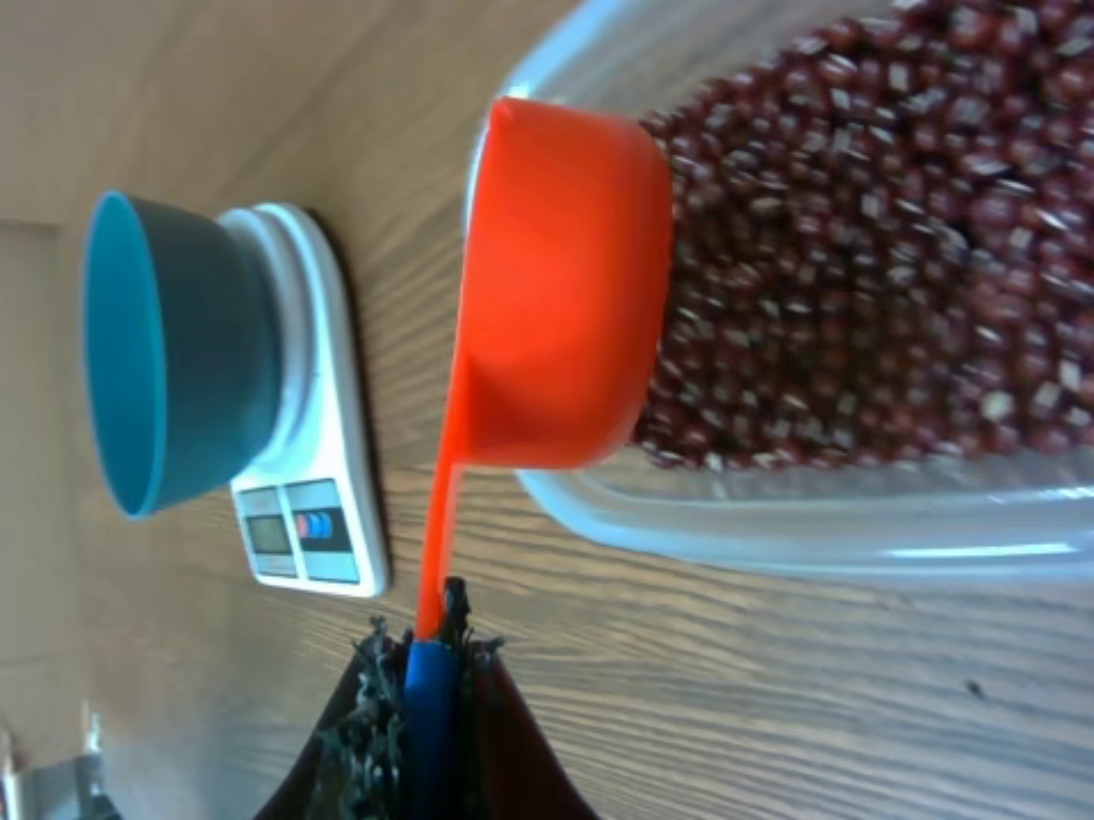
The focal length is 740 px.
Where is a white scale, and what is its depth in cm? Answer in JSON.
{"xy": [306, 502], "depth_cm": 40.1}
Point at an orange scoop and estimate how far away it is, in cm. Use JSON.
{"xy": [570, 235], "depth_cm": 10.8}
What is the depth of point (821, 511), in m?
0.127
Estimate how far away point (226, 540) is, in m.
0.564
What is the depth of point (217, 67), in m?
0.528
